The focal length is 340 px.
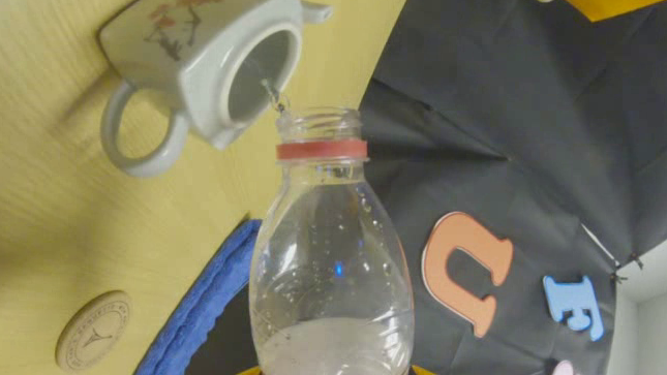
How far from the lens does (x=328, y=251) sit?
3.87 inches

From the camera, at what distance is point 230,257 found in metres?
0.40

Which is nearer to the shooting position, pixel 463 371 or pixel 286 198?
pixel 286 198

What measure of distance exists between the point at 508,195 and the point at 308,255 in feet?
2.89

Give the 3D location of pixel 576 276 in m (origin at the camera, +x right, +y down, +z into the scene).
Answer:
(0.804, 0.287, 0.882)

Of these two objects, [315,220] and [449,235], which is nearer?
[315,220]

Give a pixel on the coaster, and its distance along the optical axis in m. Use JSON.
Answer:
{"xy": [93, 332], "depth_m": 0.202}

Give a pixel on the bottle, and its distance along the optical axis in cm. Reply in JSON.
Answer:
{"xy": [331, 300], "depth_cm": 9.5}

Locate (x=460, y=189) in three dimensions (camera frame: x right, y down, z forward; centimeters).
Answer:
(30.8, -0.4, 79.3)

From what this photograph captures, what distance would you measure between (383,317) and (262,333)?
0.04 meters

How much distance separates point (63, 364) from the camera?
0.17m

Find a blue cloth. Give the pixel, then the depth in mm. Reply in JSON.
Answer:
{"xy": [191, 316], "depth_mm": 354}

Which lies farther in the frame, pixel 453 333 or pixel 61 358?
pixel 453 333

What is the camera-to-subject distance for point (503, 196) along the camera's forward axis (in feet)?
2.73

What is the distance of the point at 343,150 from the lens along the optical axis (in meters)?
0.10

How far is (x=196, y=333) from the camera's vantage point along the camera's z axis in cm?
36.4

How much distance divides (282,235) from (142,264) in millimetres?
207

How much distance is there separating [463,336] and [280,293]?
0.75m

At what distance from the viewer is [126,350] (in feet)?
0.86

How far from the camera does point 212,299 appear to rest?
376 mm

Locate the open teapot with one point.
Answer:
(202, 68)
